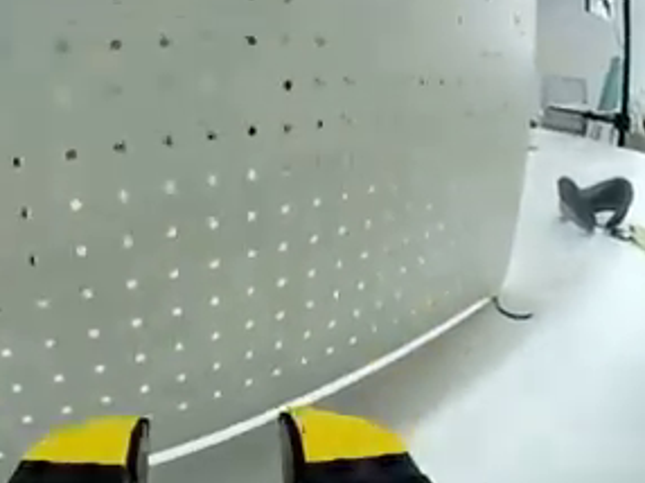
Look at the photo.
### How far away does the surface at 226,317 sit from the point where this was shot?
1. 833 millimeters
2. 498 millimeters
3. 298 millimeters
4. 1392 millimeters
3

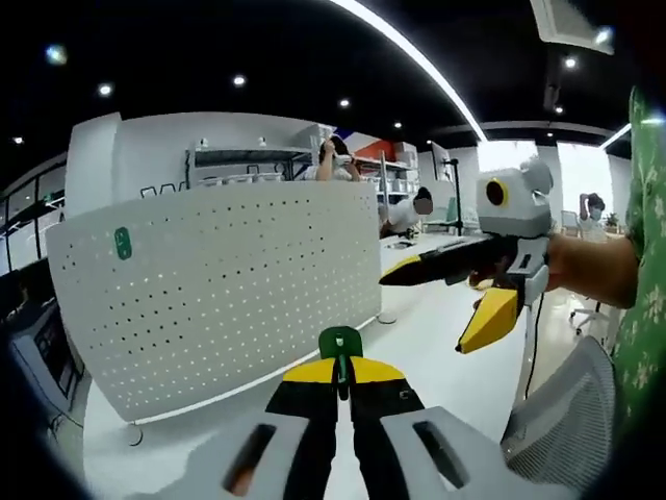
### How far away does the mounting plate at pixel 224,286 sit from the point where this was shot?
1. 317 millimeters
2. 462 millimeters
1

